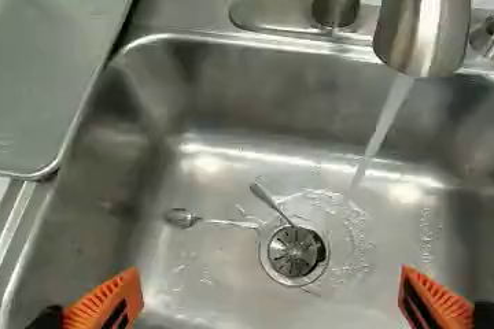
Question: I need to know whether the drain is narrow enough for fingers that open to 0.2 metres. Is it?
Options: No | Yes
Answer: Yes

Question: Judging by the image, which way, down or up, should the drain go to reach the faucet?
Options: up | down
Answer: up

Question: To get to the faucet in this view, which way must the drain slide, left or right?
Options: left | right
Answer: right

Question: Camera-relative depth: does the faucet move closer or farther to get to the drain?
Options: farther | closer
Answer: farther

